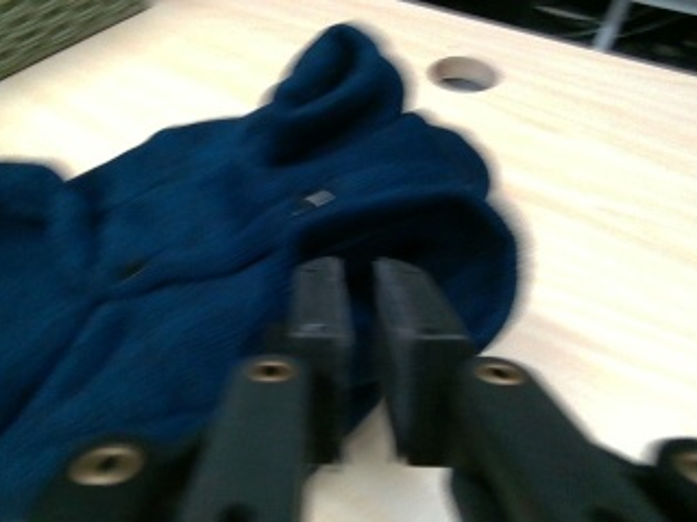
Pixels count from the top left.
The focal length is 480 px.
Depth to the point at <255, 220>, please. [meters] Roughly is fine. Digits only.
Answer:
0.20
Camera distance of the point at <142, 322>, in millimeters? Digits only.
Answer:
183
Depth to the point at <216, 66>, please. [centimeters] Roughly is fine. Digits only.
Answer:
36
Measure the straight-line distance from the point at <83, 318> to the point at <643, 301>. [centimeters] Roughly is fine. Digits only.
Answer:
25
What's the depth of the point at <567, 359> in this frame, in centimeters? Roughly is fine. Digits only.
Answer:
21
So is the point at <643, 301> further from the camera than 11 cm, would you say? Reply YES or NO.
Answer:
YES
